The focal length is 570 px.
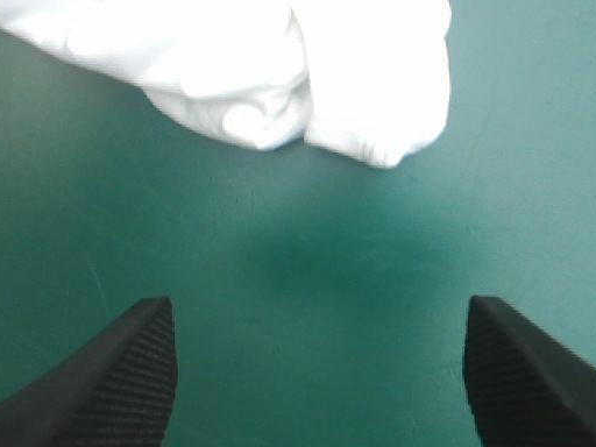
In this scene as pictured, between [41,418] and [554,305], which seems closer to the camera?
[41,418]

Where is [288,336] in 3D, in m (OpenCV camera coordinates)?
(-0.003, 0.041, 0.209)

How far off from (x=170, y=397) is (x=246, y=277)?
0.292 feet

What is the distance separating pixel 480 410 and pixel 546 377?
30 mm

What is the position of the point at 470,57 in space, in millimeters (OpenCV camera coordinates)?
(59, -57, 193)

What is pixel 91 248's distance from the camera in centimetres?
21.4

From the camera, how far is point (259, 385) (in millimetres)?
212

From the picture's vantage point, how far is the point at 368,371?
0.679ft

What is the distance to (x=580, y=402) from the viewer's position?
0.080 metres

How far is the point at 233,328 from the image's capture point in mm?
211

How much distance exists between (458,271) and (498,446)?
9.9 centimetres

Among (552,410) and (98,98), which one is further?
(98,98)

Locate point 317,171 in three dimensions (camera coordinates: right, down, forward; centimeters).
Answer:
(0.7, -1.8, 20.2)

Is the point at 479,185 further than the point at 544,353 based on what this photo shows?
Yes

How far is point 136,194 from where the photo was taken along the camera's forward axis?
0.210 metres

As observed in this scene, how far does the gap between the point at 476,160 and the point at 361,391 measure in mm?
91

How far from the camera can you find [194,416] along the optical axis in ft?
0.706

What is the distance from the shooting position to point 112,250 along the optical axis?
21.3 centimetres

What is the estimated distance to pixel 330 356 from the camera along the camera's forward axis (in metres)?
0.208

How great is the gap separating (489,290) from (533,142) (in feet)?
0.174

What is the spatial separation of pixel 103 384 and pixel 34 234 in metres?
0.145
